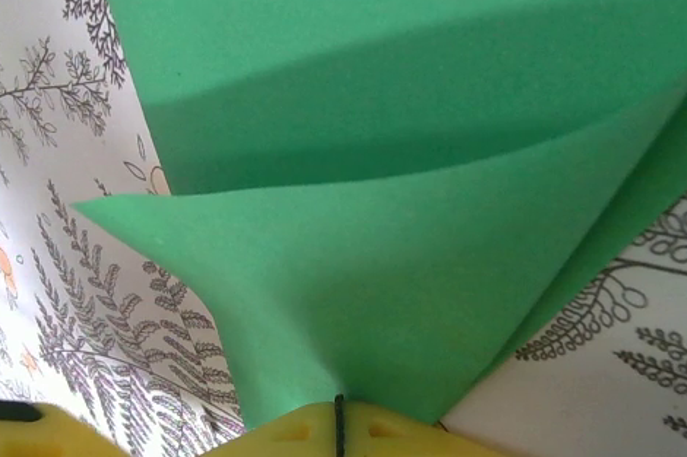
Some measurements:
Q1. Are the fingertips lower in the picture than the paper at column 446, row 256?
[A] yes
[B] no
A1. [A]

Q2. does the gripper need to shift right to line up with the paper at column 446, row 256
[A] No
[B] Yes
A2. [B]

